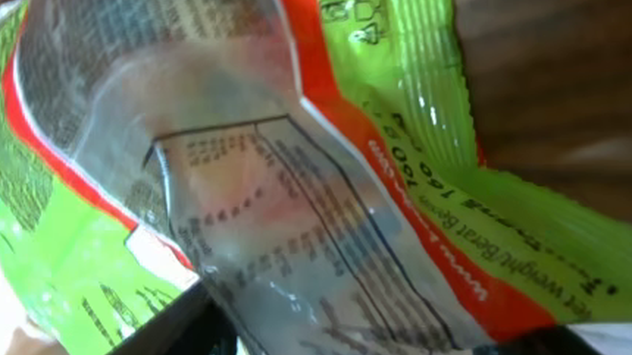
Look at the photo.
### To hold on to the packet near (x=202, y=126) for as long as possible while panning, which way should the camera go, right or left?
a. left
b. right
a

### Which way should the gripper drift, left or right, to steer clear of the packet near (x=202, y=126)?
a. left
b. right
b

